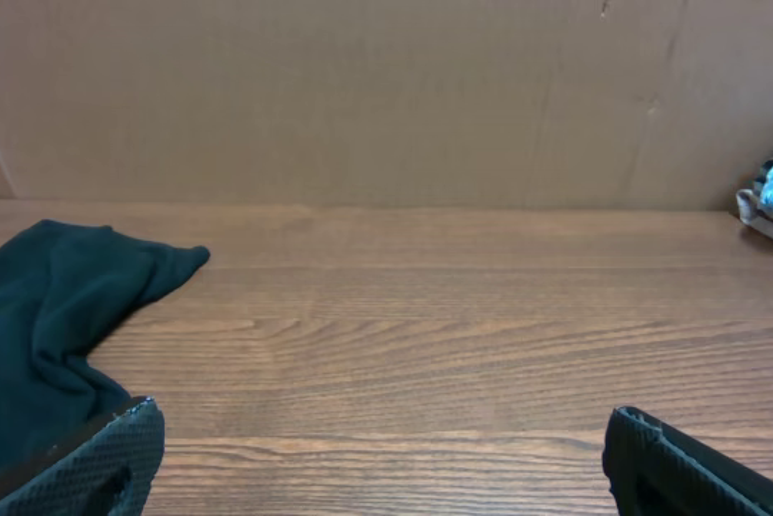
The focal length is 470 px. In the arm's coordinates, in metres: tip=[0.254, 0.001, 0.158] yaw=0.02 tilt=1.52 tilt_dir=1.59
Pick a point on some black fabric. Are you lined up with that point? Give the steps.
Black fabric: at (23, 316)
Spot straight below the gripper: below the image
Gap right in the image: about -0.278 m
Gap up in the image: about 0.224 m
Image right, in the arm's axes = (cos(yaw), sin(yaw)) = (cos(0.02), sin(0.02)) = (1.000, 0.020)
Image up, in the arm's axes = (-sin(yaw), cos(yaw)) = (-0.020, 1.000)
Move = gap right * image right + gap up * image up = -0.278 * (1.000, 0.020) + 0.224 * (-0.020, 1.000) = (-0.282, 0.218) m
Target = tip + move = (0.254, 0.001) + (-0.282, 0.218) = (-0.028, 0.219) m
Length of the move = sqrt((-0.282)^2 + 0.218^2) = 0.356 m
Lined up (within 0.02 m)? 0.356 >= 0.02, so no
